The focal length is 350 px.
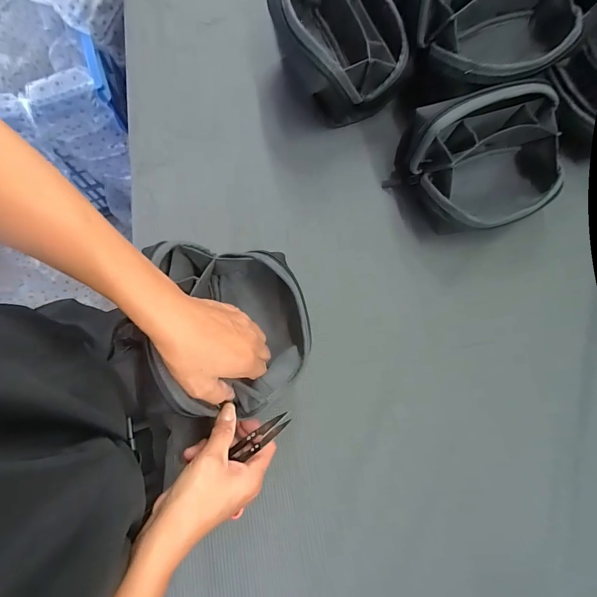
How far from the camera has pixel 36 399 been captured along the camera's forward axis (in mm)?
192

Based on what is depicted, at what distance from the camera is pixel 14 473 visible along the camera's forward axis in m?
0.150

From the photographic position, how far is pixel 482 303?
432 mm

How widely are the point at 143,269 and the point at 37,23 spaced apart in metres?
1.492

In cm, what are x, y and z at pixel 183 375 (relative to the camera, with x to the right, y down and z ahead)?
(-8.7, 5.8, 26.1)

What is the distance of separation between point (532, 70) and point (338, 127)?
0.735ft

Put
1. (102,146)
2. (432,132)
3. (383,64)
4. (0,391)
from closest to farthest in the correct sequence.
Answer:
(0,391) → (432,132) → (383,64) → (102,146)

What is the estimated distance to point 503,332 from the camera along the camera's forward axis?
0.423 meters

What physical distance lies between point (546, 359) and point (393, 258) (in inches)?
8.46

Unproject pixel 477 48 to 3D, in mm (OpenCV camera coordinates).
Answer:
(220, -308, 427)

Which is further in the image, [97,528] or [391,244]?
[391,244]

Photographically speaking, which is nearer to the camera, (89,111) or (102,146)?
(89,111)

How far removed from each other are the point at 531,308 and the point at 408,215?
0.186 meters

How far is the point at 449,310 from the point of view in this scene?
43.8cm

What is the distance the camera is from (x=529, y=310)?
0.419 m

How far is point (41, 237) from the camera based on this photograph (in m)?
0.223

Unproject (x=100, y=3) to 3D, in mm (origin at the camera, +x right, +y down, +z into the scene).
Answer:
(-556, -826, 970)

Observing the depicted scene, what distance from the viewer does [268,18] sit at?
52.2 cm

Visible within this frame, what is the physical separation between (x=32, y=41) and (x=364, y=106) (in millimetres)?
1355

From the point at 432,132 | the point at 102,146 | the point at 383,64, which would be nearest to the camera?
the point at 432,132

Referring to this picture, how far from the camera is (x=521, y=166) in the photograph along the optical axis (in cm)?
43.2

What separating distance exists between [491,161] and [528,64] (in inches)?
3.91

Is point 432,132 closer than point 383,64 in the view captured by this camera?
Yes
